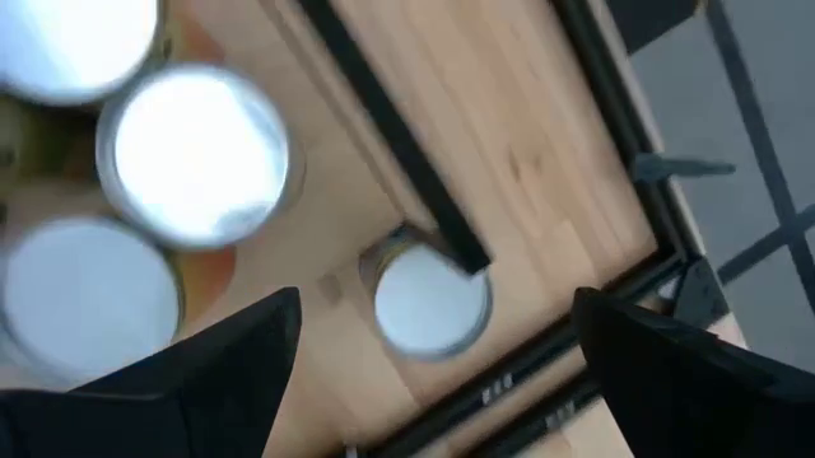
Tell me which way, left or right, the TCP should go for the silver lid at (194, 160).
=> left
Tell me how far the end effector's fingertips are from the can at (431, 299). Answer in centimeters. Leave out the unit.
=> 12.2
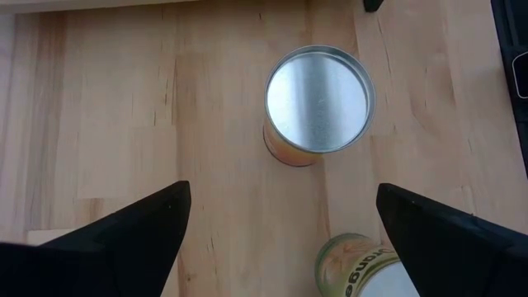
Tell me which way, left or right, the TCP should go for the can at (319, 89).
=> right
